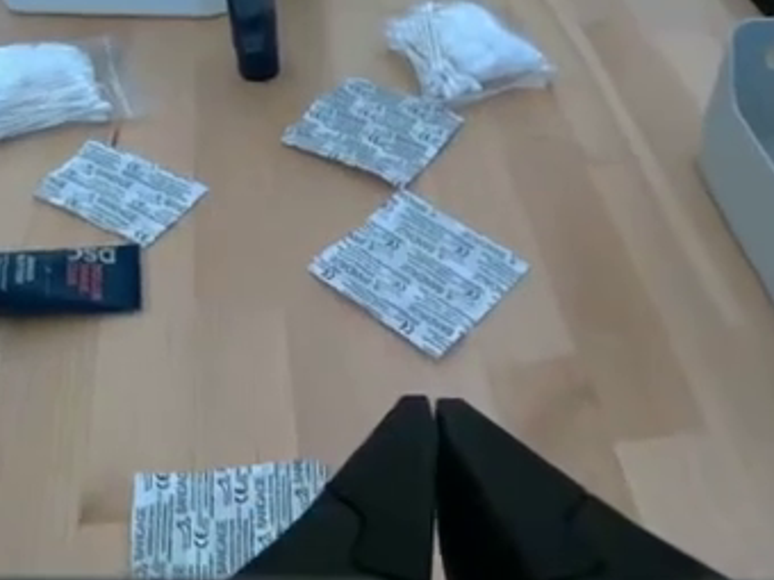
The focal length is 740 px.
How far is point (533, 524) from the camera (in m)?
0.068
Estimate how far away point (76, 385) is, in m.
0.350
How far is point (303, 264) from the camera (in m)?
0.400
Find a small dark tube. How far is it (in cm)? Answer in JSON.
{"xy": [37, 283], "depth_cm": 36.7}
